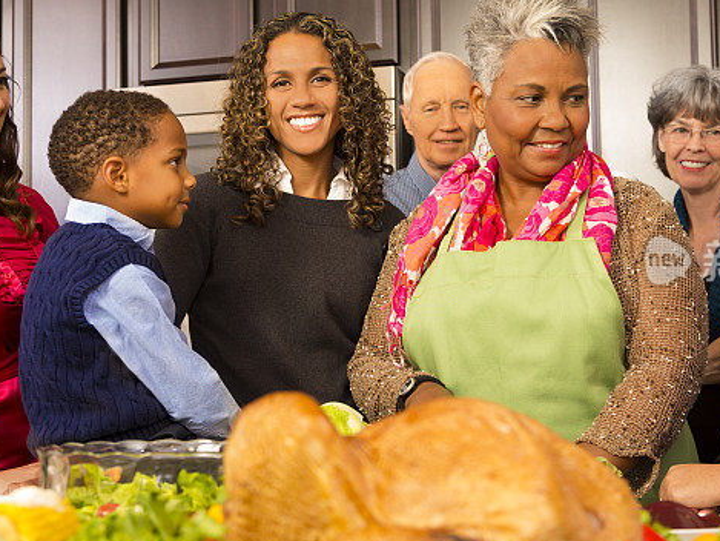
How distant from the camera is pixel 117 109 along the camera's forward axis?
6.62 ft

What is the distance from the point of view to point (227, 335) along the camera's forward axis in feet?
6.57

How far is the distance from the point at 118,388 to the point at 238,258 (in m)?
0.39

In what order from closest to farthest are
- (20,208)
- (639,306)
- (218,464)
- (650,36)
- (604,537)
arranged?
(604,537), (218,464), (639,306), (20,208), (650,36)

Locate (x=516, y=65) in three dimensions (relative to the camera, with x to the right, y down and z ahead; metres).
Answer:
(0.26, -0.33, 1.79)

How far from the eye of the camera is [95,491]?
84 cm

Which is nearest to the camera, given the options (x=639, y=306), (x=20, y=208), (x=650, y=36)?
(x=639, y=306)

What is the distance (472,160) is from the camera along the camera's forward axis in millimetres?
1950

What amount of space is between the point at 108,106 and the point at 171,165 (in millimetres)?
162

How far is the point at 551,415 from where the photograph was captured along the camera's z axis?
5.53 feet

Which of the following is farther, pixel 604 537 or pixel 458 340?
pixel 458 340

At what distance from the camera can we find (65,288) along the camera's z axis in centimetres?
171

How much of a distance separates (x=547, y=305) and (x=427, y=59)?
1553mm

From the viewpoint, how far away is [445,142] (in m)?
2.93

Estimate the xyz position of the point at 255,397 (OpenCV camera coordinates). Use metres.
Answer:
(-0.19, 0.22, 1.95)

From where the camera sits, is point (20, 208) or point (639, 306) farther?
point (20, 208)

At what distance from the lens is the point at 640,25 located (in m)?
3.30

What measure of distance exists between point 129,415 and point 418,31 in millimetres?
2113

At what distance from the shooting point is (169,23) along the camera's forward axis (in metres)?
3.74

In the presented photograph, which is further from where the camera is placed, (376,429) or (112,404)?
(112,404)

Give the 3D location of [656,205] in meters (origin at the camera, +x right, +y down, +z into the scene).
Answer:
(0.48, -0.11, 1.77)

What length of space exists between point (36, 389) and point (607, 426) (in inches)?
34.0

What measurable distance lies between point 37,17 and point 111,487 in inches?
133
